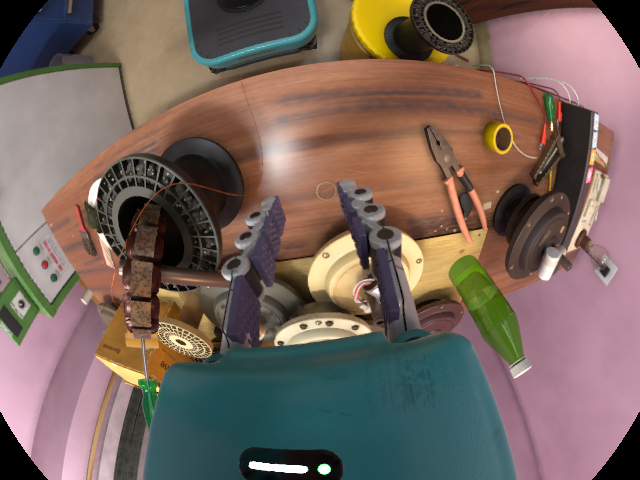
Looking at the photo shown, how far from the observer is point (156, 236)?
0.117m

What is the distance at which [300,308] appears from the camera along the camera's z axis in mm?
330

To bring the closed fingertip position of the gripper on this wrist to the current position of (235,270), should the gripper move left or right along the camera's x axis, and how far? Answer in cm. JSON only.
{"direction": "left", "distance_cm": 3.2}

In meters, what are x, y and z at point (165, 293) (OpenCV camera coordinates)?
(-0.329, 0.114, 0.376)

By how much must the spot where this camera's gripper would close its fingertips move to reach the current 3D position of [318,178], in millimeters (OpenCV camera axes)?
(5, -59, 118)

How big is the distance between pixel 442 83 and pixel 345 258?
0.261m

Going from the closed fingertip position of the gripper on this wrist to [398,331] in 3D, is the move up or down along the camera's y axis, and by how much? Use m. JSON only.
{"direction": "down", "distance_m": 0.048}

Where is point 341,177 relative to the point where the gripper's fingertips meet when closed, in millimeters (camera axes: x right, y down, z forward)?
(34, -60, 119)

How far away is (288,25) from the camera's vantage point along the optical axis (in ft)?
1.556

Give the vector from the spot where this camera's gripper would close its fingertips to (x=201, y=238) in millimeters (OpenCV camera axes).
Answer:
(-96, 17, 21)

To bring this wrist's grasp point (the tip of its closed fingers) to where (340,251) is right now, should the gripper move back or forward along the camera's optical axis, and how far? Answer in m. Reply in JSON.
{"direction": "forward", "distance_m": 0.125}

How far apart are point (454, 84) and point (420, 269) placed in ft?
0.874

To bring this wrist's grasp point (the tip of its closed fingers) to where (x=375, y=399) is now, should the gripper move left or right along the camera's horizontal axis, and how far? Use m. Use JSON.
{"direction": "right", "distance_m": 0.017}

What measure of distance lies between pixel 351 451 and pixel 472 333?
156.9 cm

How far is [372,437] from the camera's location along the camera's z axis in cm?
2.6

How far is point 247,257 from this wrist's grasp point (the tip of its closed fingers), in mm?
58

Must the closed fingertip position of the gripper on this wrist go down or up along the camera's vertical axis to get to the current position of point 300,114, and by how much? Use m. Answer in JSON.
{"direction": "up", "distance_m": 0.124}

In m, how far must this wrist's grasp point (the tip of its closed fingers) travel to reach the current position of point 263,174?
0.143

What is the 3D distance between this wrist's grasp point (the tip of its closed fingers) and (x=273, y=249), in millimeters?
38

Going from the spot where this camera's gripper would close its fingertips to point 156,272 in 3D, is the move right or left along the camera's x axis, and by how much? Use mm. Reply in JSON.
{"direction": "left", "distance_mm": 97}
